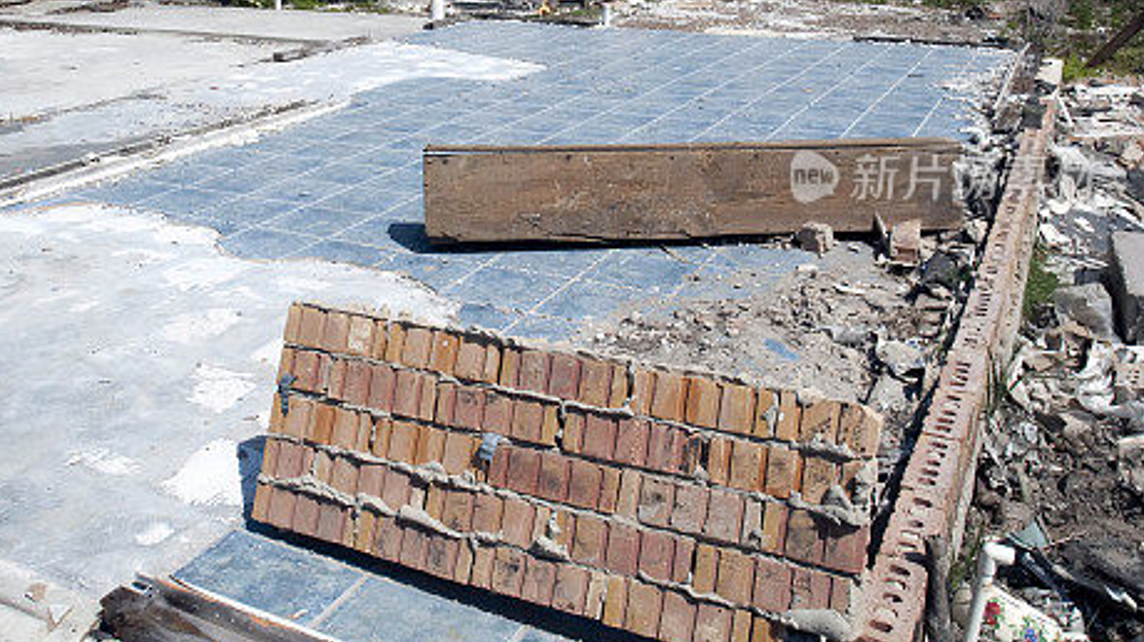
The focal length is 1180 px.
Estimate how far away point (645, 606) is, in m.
2.89
